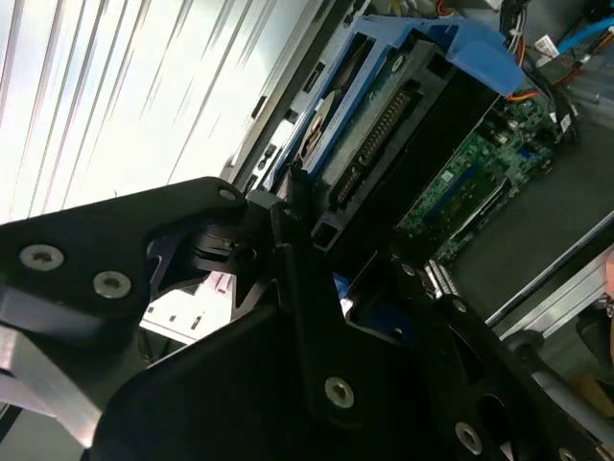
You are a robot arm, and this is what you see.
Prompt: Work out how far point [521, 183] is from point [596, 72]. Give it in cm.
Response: Approx. 17.5 cm.

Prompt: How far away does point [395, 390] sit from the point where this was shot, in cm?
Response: Approx. 7.7 cm.

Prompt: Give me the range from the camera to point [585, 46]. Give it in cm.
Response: Approx. 38.6 cm.

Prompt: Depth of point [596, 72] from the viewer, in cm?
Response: Approx. 36.9 cm.

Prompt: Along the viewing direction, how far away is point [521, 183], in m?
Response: Approx. 0.518 m.

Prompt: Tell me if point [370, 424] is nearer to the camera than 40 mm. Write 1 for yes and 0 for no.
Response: 0

